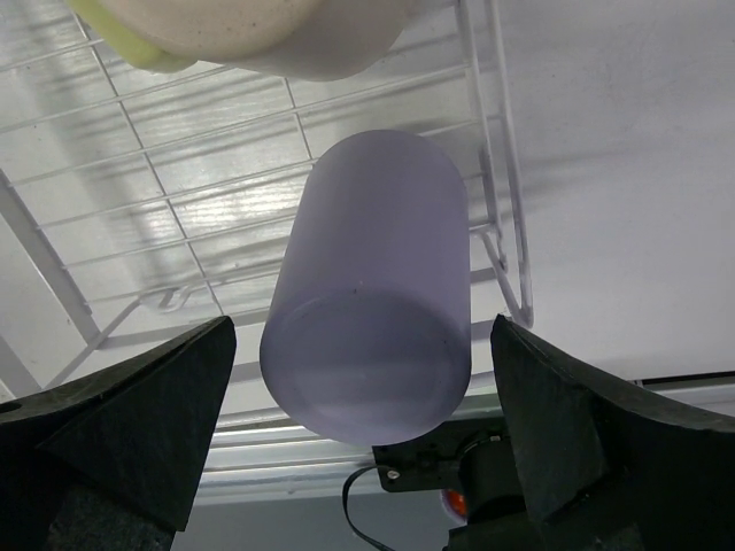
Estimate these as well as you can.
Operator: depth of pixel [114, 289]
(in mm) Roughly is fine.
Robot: 326
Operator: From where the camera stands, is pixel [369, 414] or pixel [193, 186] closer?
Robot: pixel [369, 414]
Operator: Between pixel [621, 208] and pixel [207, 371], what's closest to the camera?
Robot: pixel [207, 371]
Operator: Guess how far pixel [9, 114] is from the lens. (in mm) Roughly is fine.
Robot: 272
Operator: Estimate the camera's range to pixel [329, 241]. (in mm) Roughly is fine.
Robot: 139
